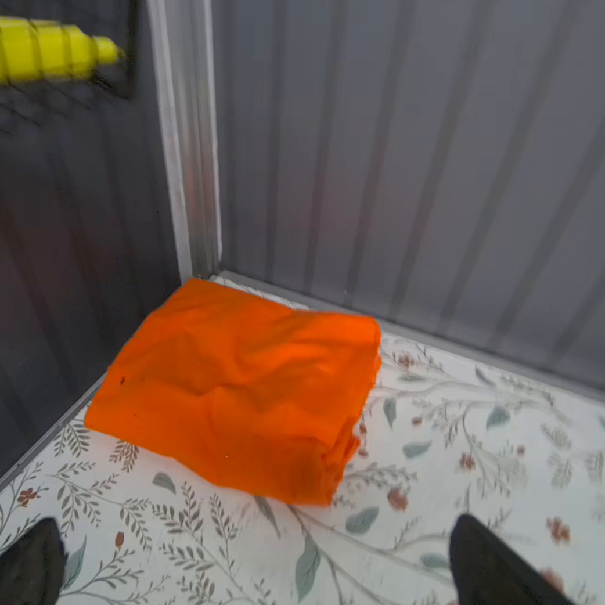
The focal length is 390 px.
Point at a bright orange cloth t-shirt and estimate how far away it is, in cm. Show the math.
Pixel: (237, 386)
Endpoints: (118, 354), (359, 418)
Apparent size = √((359 − 118)² + (418 − 354)²) = 249 px
Real size ≈ 22.5 cm
Depth = focal length × real size / apparent size = 390 × 22.5 / 249 = 35.2 cm
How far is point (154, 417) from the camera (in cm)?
32.0
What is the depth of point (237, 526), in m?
0.29
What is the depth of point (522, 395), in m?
0.38
